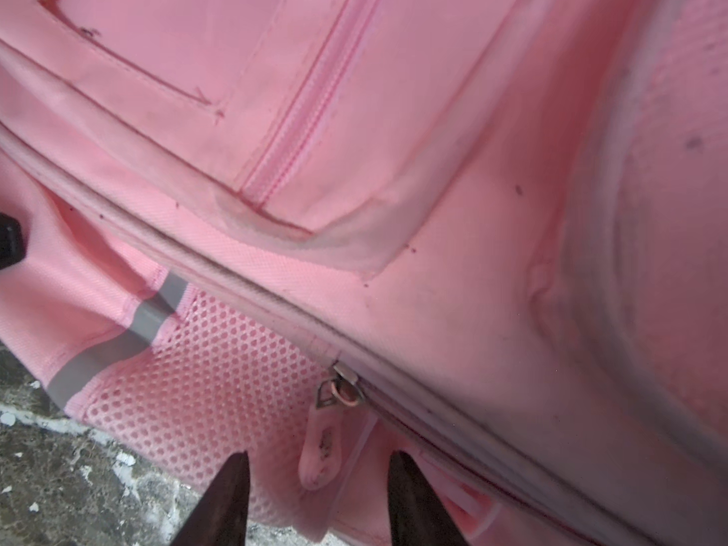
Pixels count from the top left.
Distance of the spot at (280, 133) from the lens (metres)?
Maybe 0.085 metres.

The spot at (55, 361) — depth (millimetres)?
Close to 94 millimetres.

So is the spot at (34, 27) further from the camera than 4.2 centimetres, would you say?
yes

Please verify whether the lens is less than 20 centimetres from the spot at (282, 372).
yes

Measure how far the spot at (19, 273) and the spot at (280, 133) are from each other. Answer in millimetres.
Straight line: 109 millimetres.

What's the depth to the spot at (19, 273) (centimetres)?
Looks like 10.3 centimetres.

